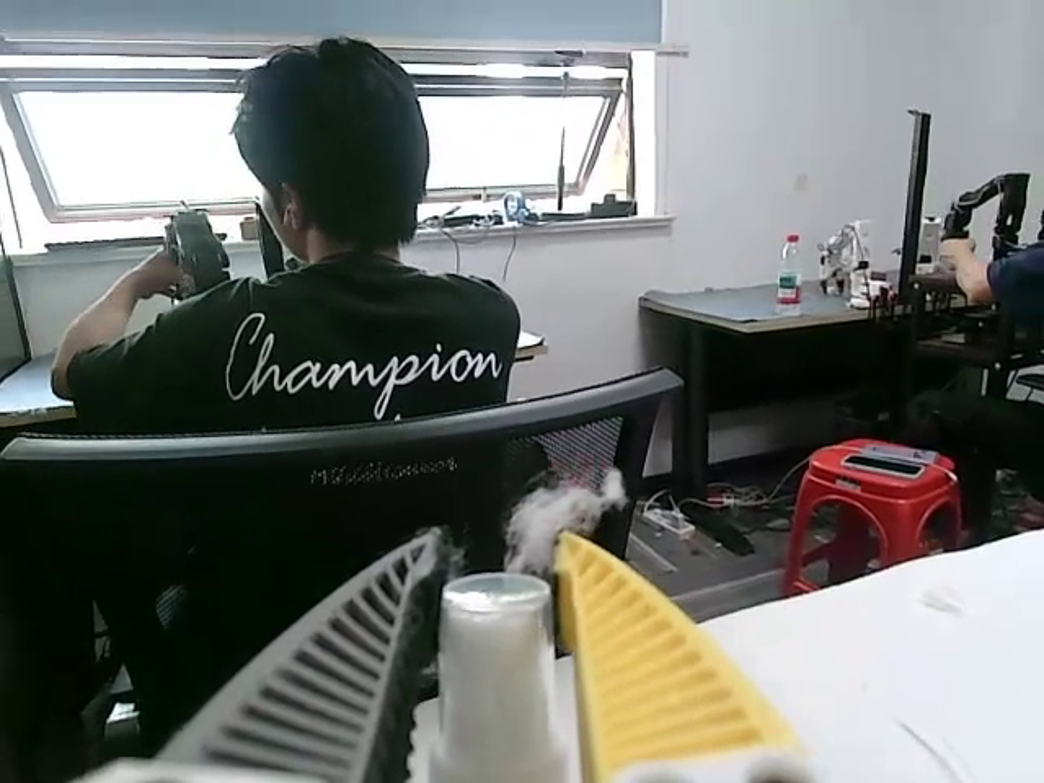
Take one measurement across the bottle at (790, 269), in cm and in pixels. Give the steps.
Actual size: about 18.6 cm
Edges: (788, 315), (792, 235)
Size in pixels = sqrt((792 - 788)^2 + (315 - 235)^2) = 80 px
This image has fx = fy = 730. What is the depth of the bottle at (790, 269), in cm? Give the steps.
Depth = focal length * actual size / size in pixels = 730 * 18.6 / 80 = 169.7 cm
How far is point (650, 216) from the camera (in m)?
2.057
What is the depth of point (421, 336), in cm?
71.2
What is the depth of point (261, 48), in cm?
167.8
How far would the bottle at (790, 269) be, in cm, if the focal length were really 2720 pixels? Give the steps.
Depth = focal length * actual size / size in pixels = 2720 * 18.6 / 80 = 632.4 cm
